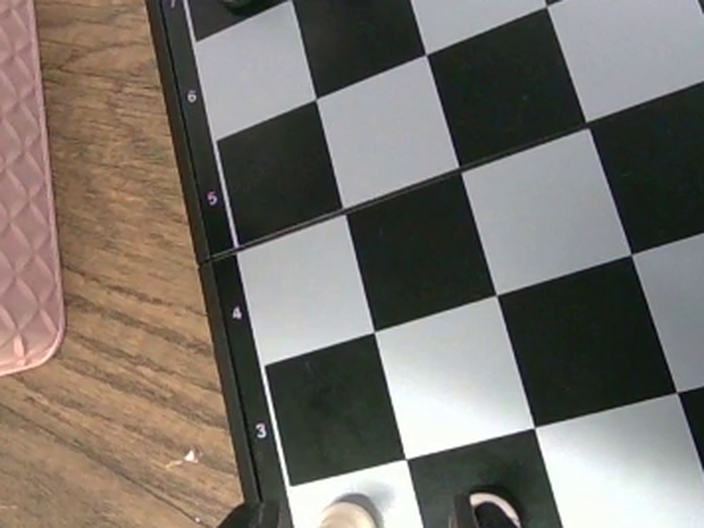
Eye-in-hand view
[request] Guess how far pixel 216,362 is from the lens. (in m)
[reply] 0.225
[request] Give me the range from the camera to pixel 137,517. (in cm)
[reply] 22.7
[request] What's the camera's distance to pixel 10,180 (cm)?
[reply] 23.3
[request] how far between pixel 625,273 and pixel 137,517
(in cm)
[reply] 15.4
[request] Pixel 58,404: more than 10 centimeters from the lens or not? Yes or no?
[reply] yes
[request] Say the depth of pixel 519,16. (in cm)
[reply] 19.1
